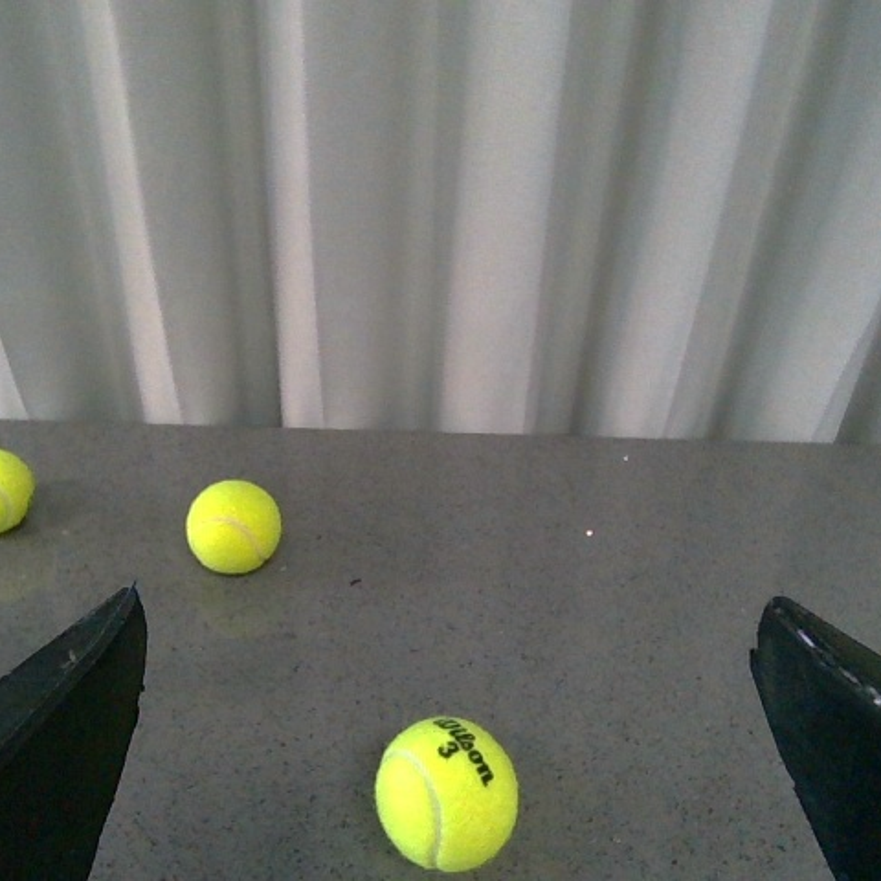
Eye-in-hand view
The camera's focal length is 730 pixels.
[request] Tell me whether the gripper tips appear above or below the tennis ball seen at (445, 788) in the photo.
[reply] above
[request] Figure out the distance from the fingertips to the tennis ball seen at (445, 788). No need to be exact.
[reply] 0.25 m
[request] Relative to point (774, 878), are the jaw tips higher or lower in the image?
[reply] higher
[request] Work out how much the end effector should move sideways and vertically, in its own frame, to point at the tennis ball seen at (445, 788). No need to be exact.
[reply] right 0.02 m, down 0.22 m
